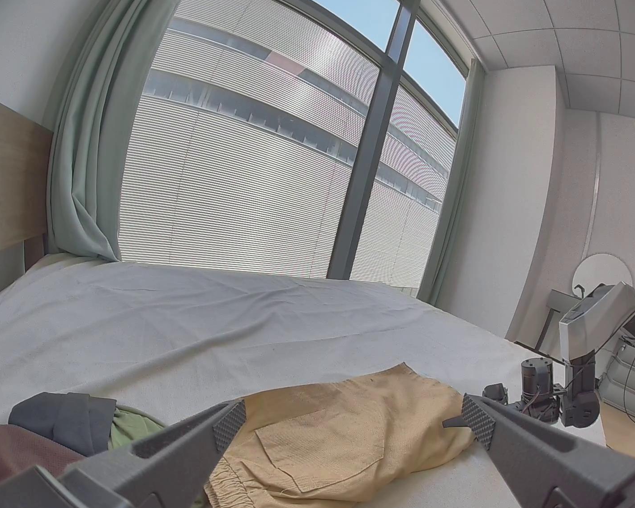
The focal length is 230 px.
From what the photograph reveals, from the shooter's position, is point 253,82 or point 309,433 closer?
point 309,433

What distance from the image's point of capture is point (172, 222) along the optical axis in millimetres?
1010

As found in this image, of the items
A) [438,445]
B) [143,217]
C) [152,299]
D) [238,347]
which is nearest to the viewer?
[438,445]

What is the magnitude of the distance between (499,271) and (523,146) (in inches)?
46.52

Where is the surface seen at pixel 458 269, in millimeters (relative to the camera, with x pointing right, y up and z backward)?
(1290, -121, -1900)

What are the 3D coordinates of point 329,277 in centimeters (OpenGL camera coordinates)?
(8.2, -15.8, -160.9)

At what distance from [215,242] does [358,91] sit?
1328mm

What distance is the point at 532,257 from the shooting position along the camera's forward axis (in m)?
1.418

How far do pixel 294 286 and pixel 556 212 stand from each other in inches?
106.78

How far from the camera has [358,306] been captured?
982 millimetres

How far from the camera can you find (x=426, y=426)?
0.837ft

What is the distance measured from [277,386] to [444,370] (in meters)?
0.447

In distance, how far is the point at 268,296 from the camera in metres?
0.857

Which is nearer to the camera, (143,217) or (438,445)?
(438,445)

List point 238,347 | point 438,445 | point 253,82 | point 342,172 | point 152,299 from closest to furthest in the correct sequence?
point 438,445
point 238,347
point 152,299
point 253,82
point 342,172

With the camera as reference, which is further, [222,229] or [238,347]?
[222,229]

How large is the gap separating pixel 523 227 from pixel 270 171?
198.2cm

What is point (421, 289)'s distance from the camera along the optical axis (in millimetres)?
1988

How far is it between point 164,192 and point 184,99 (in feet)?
1.423

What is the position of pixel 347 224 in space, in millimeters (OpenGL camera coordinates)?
(195, 203, -1557)

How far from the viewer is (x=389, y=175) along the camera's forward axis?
64.60 inches

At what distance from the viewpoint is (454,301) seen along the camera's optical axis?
1.880 meters

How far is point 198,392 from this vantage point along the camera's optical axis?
315 millimetres
